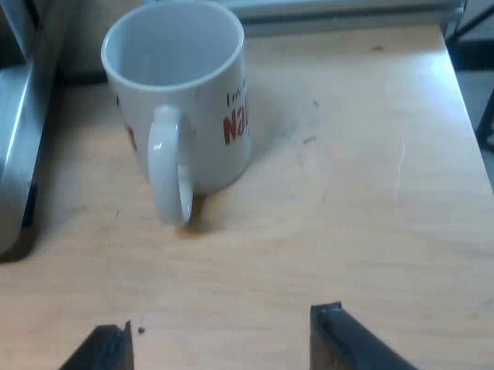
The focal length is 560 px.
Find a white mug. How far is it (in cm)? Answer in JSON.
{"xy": [179, 97], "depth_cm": 29.8}
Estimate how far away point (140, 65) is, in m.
0.352
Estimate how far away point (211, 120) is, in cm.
31.9
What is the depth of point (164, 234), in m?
0.359
